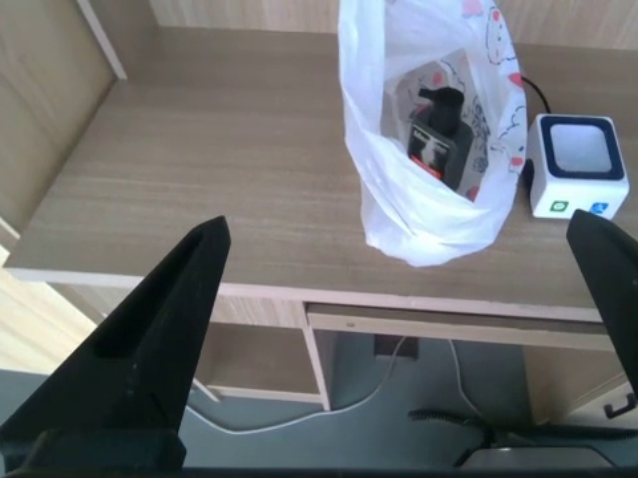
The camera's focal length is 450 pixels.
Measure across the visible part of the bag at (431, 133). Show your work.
True size ≈ 16.9 cm
Edge pixels: (346, 133), (525, 133)
Size in the image = 525 - 346 = 179 px
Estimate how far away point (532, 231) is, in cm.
48.3
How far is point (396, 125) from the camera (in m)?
0.566
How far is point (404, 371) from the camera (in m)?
1.070
